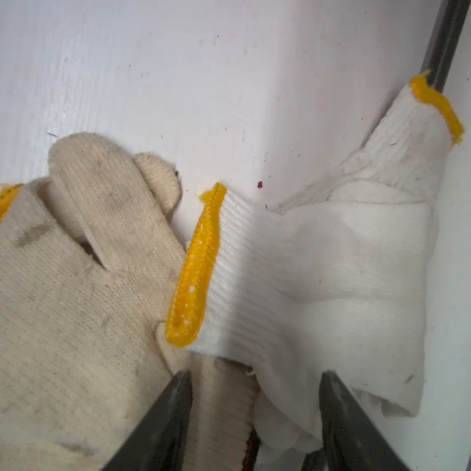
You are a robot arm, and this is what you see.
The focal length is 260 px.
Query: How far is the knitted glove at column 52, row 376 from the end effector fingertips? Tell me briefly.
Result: Estimated at 0.071m.
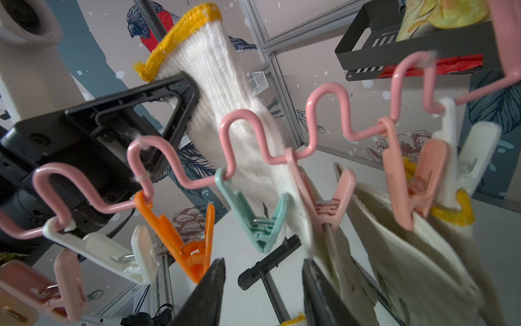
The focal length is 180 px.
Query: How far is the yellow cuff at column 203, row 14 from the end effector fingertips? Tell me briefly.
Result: Estimated at 0.125m.
